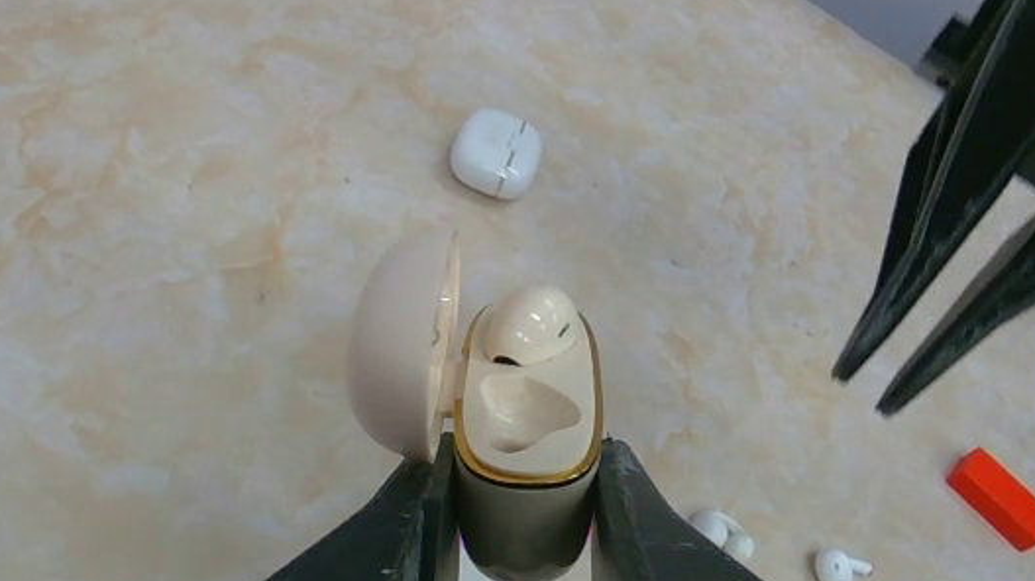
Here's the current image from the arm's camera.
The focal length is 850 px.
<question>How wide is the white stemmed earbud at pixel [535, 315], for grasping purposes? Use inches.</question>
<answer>0.6</answer>
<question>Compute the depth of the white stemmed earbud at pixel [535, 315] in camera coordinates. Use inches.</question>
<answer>5.4</answer>
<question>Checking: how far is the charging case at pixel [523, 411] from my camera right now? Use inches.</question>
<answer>5.0</answer>
